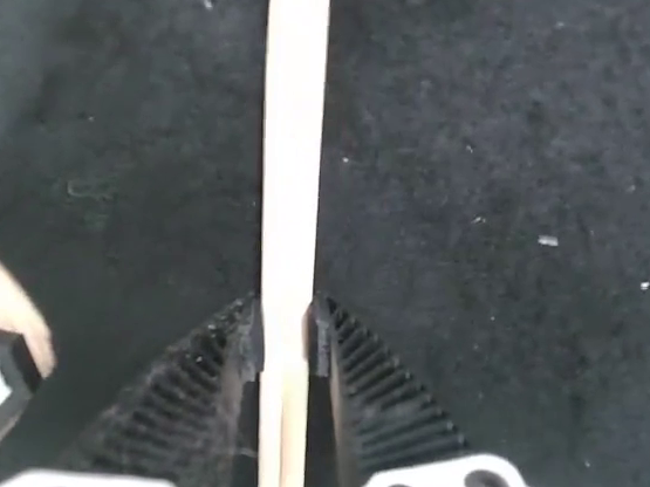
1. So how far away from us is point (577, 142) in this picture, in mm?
121 mm
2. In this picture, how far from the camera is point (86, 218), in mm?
122 mm
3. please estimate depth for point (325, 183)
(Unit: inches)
4.8 in
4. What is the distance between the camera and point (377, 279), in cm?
12.6 cm
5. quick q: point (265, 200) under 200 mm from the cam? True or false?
true
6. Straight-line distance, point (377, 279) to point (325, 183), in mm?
26 mm
